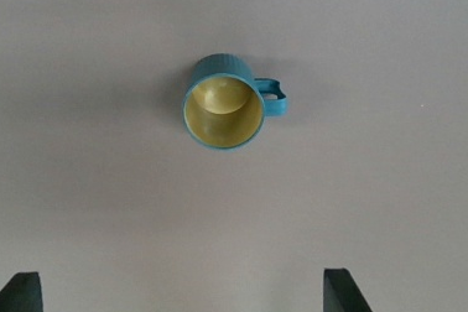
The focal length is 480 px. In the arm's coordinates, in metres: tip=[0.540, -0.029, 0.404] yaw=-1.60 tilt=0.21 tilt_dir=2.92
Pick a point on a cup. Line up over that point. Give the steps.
Cup: pixel (229, 103)
Where the gripper would land: (215, 44)
Gap right in the picture ≈ 0.016 m
Gap up in the picture ≈ -0.070 m
Picture right, in the arm's axes = (cos(yaw), sin(yaw)) = (cos(-1.60), sin(-1.60)) = (-0.029, -1.000)
Picture up, in the arm's axes = (-sin(yaw), cos(yaw)) = (1.000, -0.029)
Move = gap right × picture right + gap up × picture up = 0.016 × (-0.029, -1.000) + (-0.070) × (1.000, -0.029) = (-0.070, -0.014) m
New position = tip + move = (0.540, -0.029) + (-0.070, -0.014) = (0.470, -0.043) m
Distance to move = √((-0.070)² + (-0.014)²) = 0.071 m
Lined up to begin with (within 0.02 m)? 0.071 ≥ 0.02, so no
